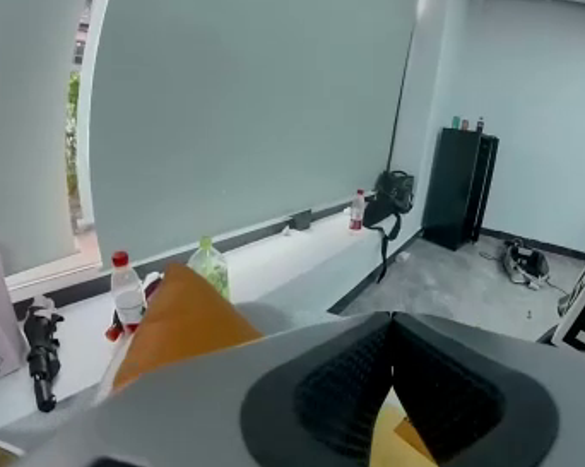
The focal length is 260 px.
Query: If I'm looking through this camera, how far away is point column 401, row 206 in feet? Just the number.
Result: 5.0
Query: I'd like to know the distance between point column 265, row 77 and point column 527, row 122. (in feet) Just the number.
Result: 7.9
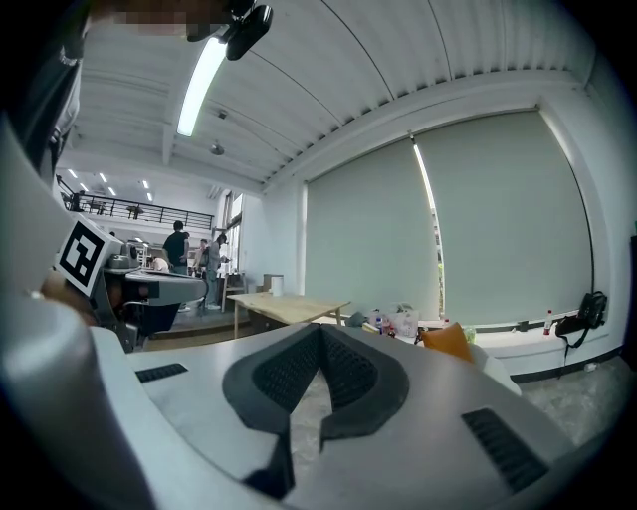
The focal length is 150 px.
Query: If I'm looking through this camera, how far away is point column 237, row 225 in feet? Just the number.
Result: 17.2
Query: I'd like to know the distance between point column 439, row 177 and point column 223, row 304. (in feet) Just the number.
Result: 12.3
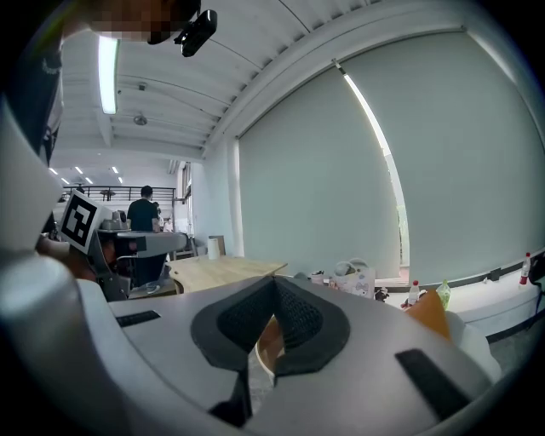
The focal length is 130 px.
Query: If I'm looking through this camera, how far away is point column 212, row 220 in feet? Just the number.
Result: 7.4
Query: I'd like to know the distance between point column 381, row 184 and point column 330, row 159. (in feet) Just the number.
Result: 1.5
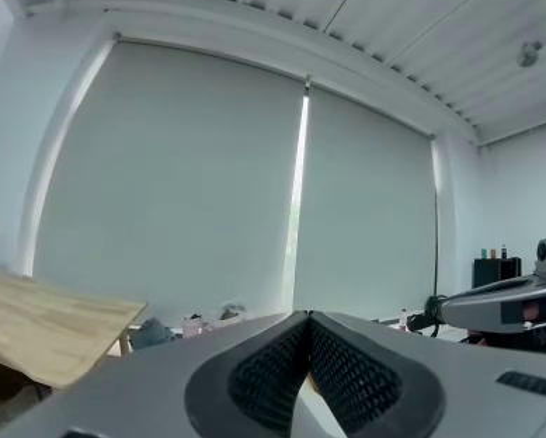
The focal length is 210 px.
Query: If I'm looking through this camera, how far away is point column 399, row 44 in feet? Just the number.
Result: 4.4
Query: I'd like to know the distance between point column 480, row 107 and point column 242, row 157. (in feet) Just the number.
Result: 9.5
